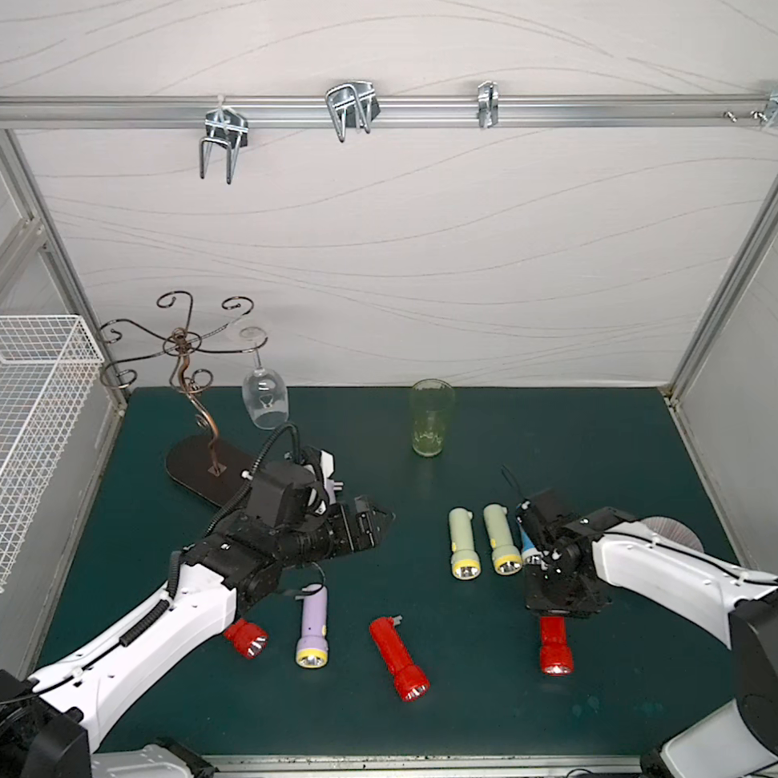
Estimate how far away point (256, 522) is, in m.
0.629
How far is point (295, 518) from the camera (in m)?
0.630
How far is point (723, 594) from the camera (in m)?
0.504
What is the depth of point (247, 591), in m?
0.590
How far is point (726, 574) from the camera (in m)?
0.526
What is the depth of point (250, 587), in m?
0.590
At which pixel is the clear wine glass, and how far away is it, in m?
(267, 391), 0.915 m
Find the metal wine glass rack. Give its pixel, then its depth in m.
(181, 344), 0.859 m
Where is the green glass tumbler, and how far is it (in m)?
(432, 401), 1.070 m
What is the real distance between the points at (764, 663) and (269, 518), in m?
0.460
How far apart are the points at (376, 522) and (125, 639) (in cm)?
37.0
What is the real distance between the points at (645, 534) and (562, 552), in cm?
9.4
